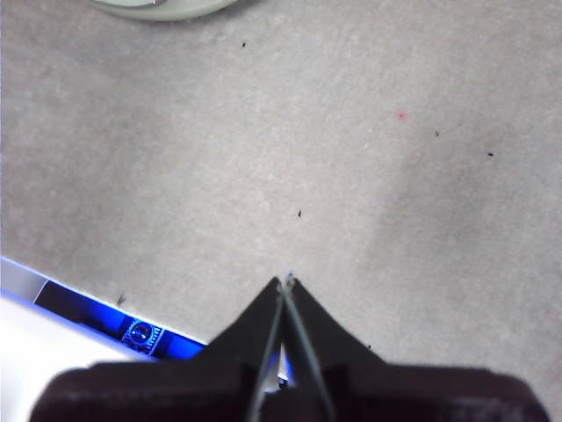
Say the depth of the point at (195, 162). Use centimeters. 34.9 cm.
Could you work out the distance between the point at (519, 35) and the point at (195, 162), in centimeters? 34.0 cm.
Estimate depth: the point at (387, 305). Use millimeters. 340 mm.
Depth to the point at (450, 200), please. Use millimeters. 359 mm.
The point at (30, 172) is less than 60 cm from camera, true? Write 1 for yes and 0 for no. 1
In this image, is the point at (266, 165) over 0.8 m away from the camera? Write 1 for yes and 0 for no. 0
